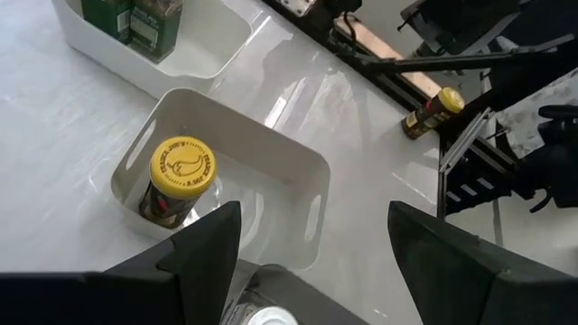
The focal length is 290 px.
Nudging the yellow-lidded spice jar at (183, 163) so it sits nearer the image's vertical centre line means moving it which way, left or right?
Right.
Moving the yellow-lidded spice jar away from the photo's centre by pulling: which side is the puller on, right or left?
Left.
